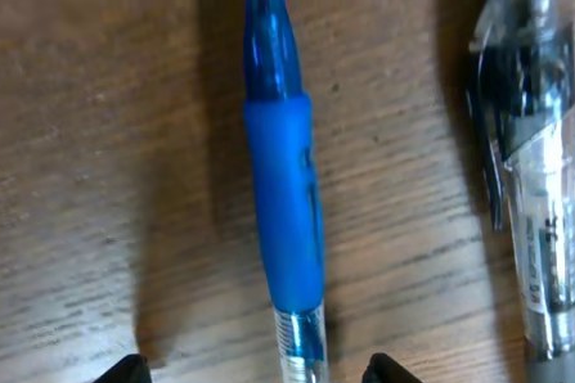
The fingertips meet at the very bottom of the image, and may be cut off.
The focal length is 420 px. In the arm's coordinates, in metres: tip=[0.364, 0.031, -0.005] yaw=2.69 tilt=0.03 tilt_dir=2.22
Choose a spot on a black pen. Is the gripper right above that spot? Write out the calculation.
Black pen: pixel (535, 216)
Where the gripper would land: (260, 352)
Gap right in the picture ≈ 0.052 m
Gap up in the picture ≈ 0.040 m
Picture right, in the arm's axes = (cos(yaw), sin(yaw)) = (cos(2.69), sin(2.69)) = (-0.900, 0.436)
Picture up, in the arm's axes = (-sin(yaw), cos(yaw)) = (-0.436, -0.900)
Move = gap right × picture right + gap up × picture up = 0.052 × (-0.900, 0.436) + 0.040 × (-0.436, -0.900) = (-0.064, -0.013) m
Target = tip + move = (0.364, 0.031) + (-0.064, -0.013) = (0.300, 0.018) m
Distance to move = √((-0.064)² + (-0.013)²) = 0.065 m
Lined up (within 0.02 m)? 0.065 ≥ 0.02, so no
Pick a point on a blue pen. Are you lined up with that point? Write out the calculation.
Blue pen: pixel (283, 216)
Where the gripper would land: (260, 352)
Gap right in the picture ≈ 0.005 m
Gap up in the picture ≈ 0.041 m
Picture right, in the arm's axes = (cos(yaw), sin(yaw)) = (cos(2.69), sin(2.69)) = (-0.900, 0.436)
Picture up, in the arm's axes = (-sin(yaw), cos(yaw)) = (-0.436, -0.900)
Move = gap right × picture right + gap up × picture up = 0.005 × (-0.900, 0.436) + 0.041 × (-0.436, -0.900) = (-0.022, -0.035) m
Target = tip + move = (0.364, 0.031) + (-0.022, -0.035) = (0.342, -0.004) m
Distance to move = √((-0.022)² + (-0.035)²) = 0.041 m
Lined up (within 0.02 m)? 0.041 ≥ 0.02, so no
